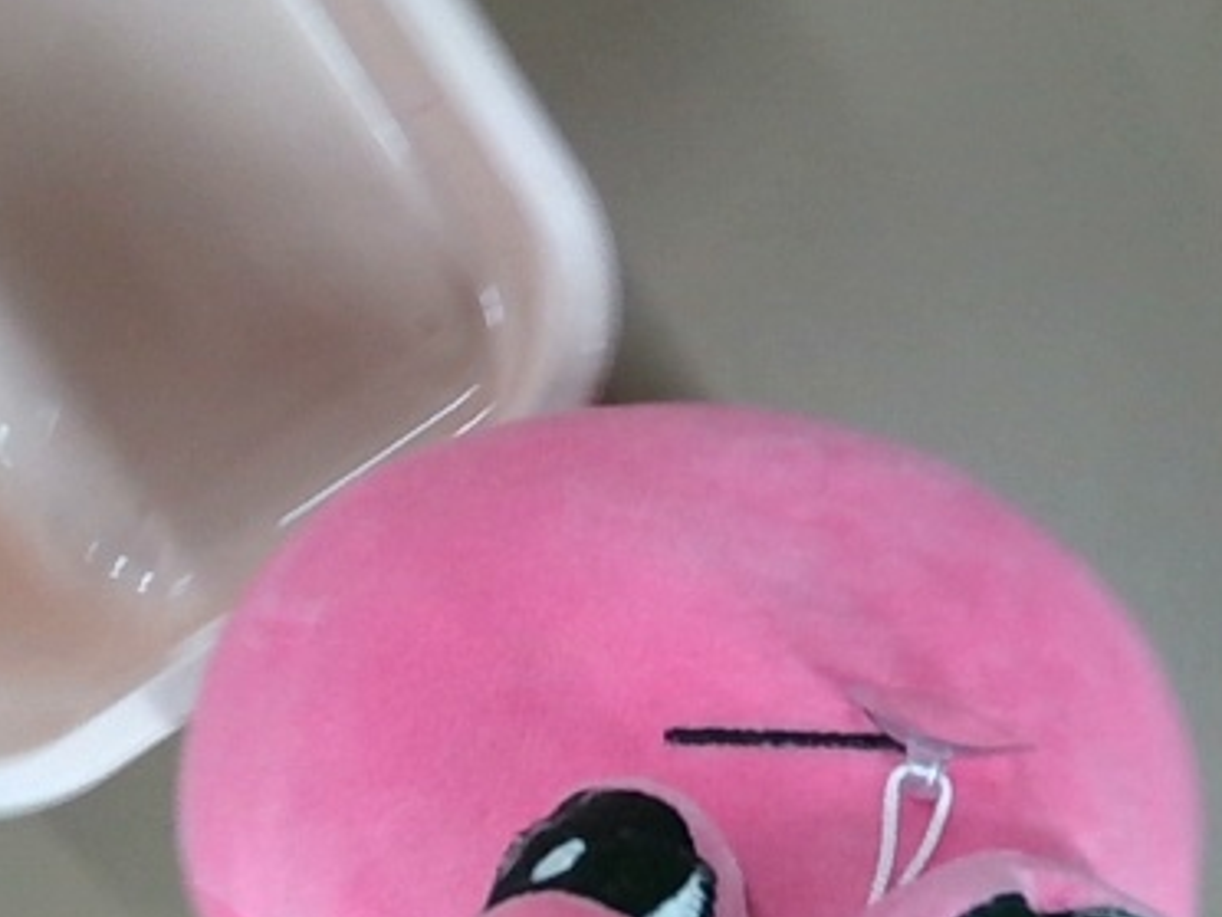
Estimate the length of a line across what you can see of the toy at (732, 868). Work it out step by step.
Actual span ≈ 15.8 cm
Edges: (202, 915), (1197, 828)
Apparent span = √((1197 - 202)² + (915 - 828)²) = 999 px
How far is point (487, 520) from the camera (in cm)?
21.2
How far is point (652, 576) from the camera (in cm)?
20.3
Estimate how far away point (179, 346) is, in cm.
43.2
